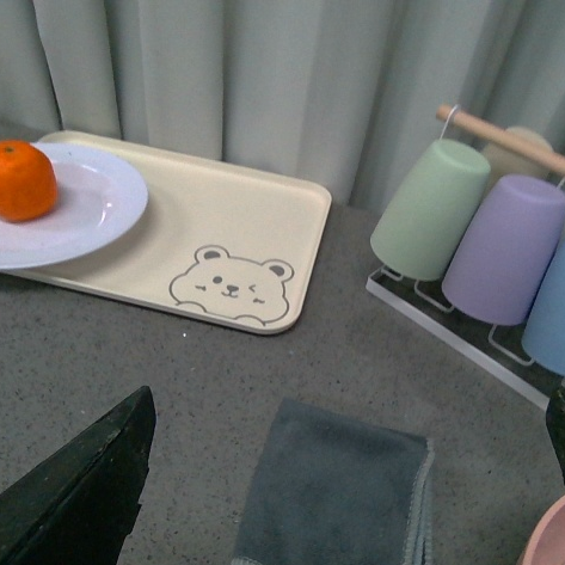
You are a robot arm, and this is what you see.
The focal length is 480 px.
Query: Depth of the grey cloth at [339, 495] from the viewer? Reply in plain English.
Result: Approximately 32.4 cm.
Query: With depth held fixed, what translation aligns the gripper with the grey cloth at [339, 495]? Reply in plain English.
Result: Move 1.7 cm right and 21.2 cm down to align with the grey cloth at [339, 495].
